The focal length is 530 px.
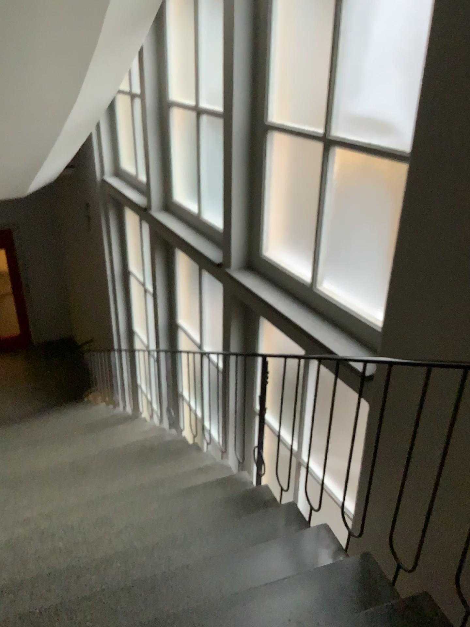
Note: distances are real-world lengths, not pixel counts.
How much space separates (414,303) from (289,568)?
1.14 metres

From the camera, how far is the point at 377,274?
8.54ft

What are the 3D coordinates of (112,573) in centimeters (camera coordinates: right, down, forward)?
(-51, 112, 220)

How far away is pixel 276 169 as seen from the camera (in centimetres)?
350

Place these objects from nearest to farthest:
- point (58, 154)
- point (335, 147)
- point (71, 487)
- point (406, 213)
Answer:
point (406, 213), point (335, 147), point (71, 487), point (58, 154)

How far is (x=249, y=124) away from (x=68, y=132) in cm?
214

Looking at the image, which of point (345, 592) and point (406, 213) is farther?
point (406, 213)

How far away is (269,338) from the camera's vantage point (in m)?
3.37

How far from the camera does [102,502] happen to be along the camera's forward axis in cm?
315

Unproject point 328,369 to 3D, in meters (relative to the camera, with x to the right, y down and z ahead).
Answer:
(0.42, 0.28, 2.33)

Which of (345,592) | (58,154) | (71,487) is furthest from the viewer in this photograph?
(58,154)

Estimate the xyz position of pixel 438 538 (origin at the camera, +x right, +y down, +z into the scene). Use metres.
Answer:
(0.85, 0.96, 2.18)

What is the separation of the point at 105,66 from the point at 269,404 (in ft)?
8.61

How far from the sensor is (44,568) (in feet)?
7.68

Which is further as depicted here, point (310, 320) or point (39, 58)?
point (39, 58)

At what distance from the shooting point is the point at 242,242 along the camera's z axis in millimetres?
3588

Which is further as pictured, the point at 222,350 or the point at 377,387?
the point at 222,350

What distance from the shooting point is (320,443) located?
7.59 feet

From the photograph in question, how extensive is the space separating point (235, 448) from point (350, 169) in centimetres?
192

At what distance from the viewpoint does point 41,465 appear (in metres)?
4.27

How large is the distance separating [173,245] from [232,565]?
9.93 ft

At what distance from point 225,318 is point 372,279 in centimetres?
159

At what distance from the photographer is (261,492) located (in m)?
2.99
